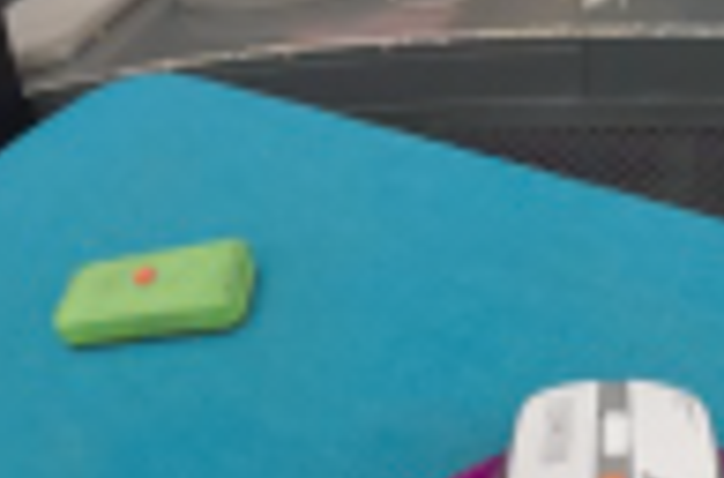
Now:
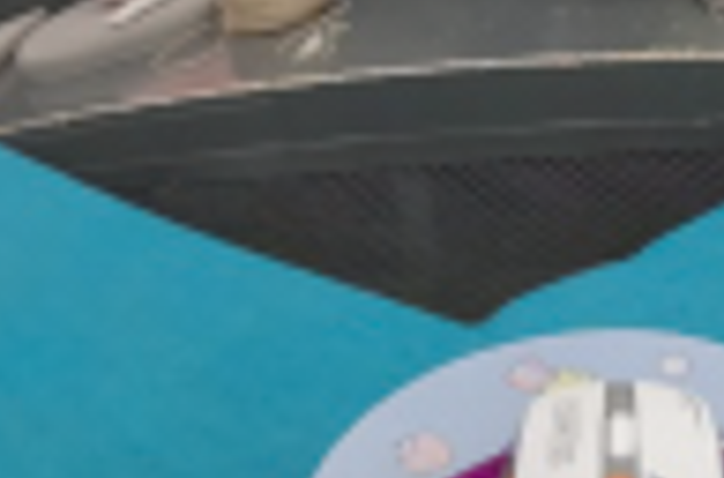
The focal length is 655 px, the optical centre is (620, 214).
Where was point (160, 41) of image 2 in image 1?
out of view
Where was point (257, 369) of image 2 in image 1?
out of view
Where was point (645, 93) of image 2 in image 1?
out of view
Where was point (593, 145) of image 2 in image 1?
out of view
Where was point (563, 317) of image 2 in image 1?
out of view
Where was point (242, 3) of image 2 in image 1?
out of view
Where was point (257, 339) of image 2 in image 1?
out of view
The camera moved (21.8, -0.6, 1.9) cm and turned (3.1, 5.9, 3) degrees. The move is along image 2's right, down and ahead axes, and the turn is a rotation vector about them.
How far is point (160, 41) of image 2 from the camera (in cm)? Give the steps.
Same point in image 1: out of view, so can't triangulate
Estimated depth ≈ 62.6 cm
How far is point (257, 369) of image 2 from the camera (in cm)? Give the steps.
Same point in image 1: out of view, so can't triangulate
Estimated depth ≈ 24.2 cm
